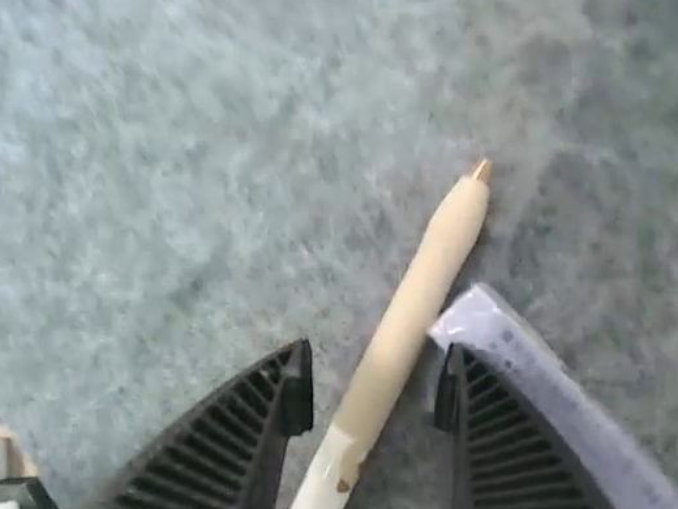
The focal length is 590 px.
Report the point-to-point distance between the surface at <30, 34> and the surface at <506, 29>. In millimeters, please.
128
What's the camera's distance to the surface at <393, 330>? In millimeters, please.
133
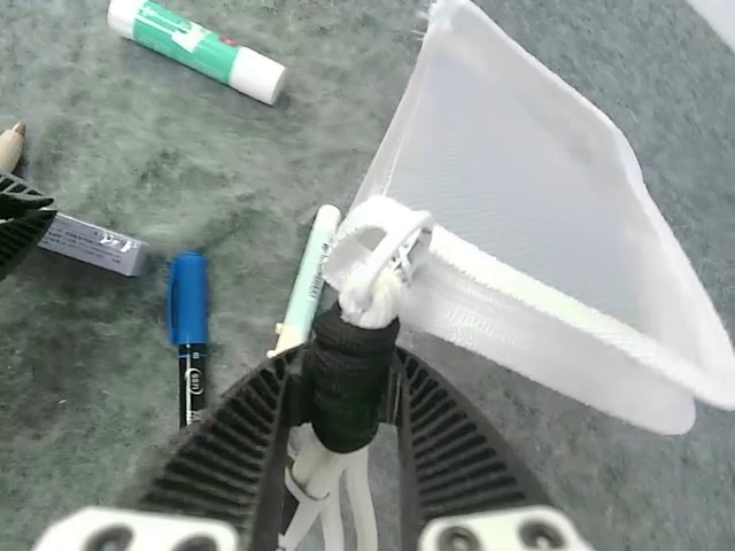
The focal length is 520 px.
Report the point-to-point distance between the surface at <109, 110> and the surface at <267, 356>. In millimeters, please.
148
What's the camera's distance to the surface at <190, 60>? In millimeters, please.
272
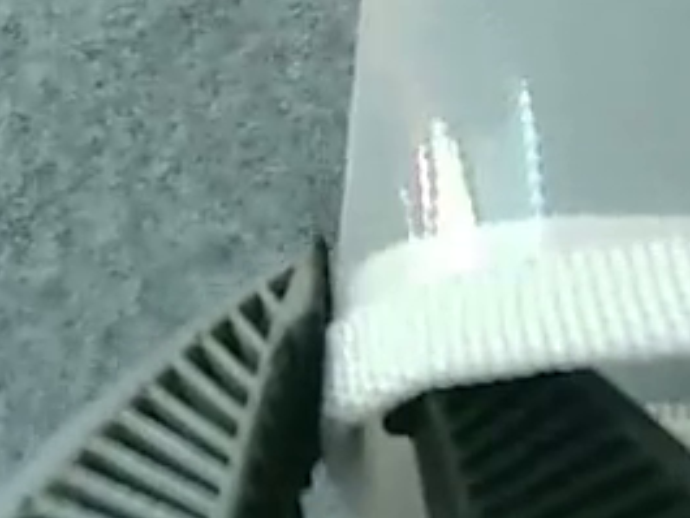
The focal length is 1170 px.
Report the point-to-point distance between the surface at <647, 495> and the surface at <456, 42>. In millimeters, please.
115
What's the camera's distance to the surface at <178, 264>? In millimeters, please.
212
